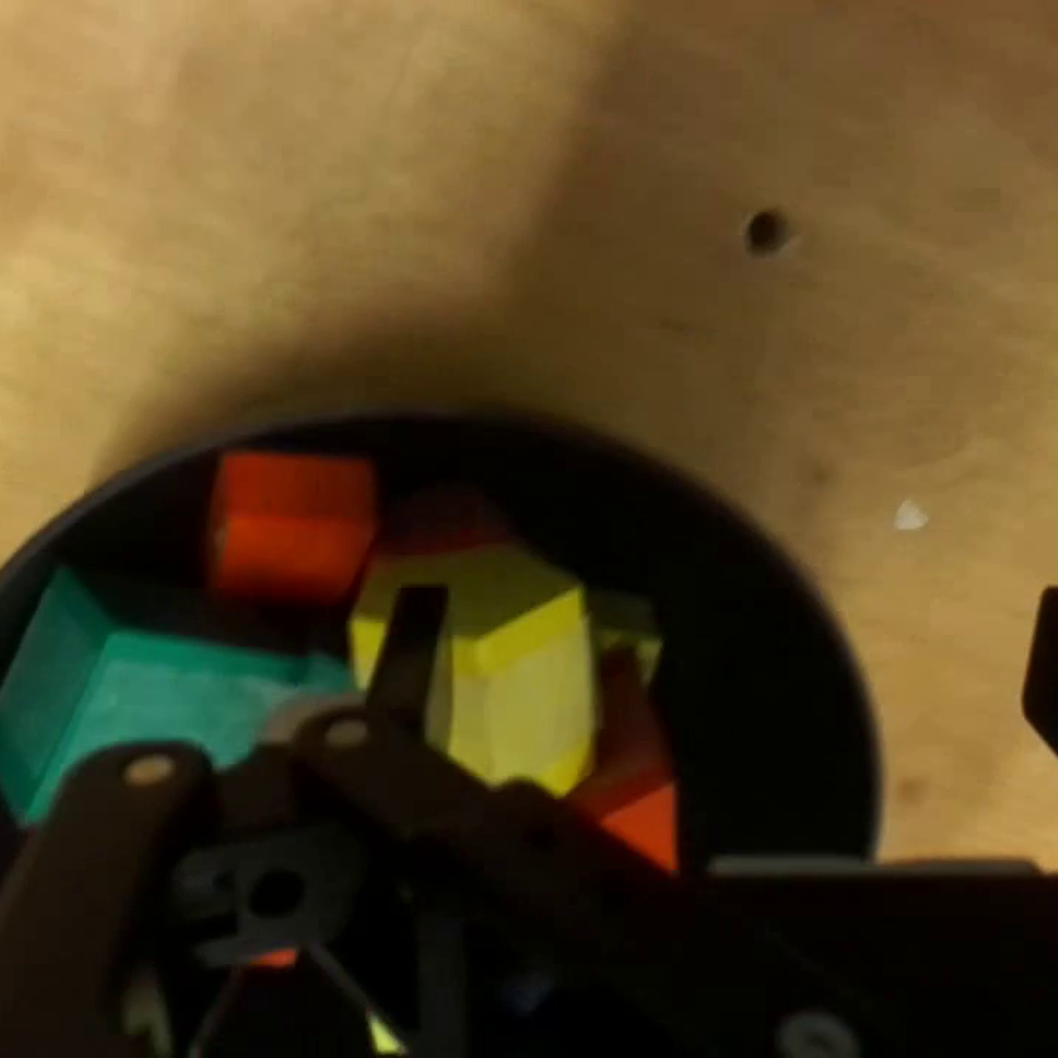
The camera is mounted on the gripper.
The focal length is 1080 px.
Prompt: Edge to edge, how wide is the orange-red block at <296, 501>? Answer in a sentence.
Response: It measures about 30 mm.

